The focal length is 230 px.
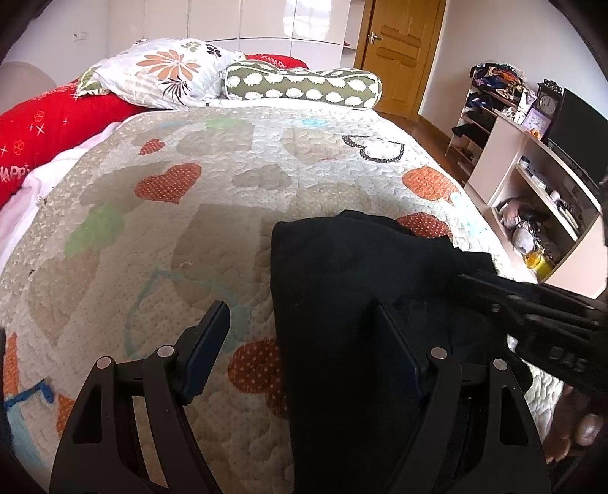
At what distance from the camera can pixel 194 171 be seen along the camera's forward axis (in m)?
0.267

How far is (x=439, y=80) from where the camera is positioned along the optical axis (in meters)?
1.875

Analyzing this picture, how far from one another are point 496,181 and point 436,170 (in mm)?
1273

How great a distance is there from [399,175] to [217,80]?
60.5 centimetres

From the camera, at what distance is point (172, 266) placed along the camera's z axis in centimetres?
17.2

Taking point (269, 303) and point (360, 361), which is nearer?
point (360, 361)

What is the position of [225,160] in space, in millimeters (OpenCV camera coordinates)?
(-101, -119, 289)

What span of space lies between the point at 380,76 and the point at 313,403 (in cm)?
297.6

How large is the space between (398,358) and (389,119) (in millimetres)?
2808

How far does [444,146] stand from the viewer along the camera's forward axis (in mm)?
1962

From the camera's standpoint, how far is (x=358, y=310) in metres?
0.109

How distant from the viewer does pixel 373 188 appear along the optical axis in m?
0.260

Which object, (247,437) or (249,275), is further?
(249,275)

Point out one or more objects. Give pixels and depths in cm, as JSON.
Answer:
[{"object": "cream quilt", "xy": [212, 197], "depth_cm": 23.4}]

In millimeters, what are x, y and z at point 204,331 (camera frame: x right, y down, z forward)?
(-39, 33, 85)

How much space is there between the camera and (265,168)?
0.915 ft

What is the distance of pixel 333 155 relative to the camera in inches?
12.30

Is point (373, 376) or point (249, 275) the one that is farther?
point (249, 275)
